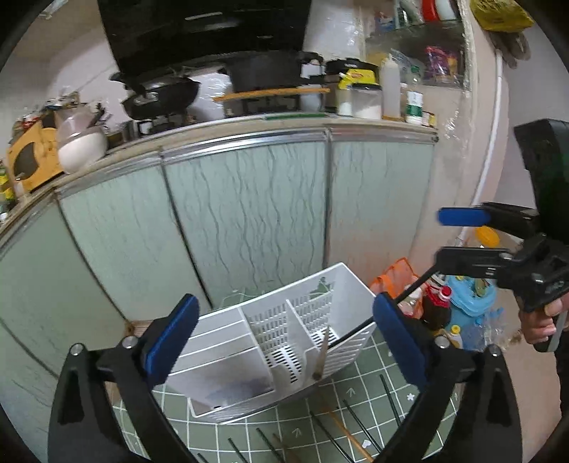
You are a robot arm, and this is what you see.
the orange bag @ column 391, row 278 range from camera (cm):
73
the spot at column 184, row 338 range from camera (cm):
9
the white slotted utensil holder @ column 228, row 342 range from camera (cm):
18
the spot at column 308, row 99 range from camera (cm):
93
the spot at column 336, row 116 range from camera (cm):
59
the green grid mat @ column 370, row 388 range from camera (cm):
28
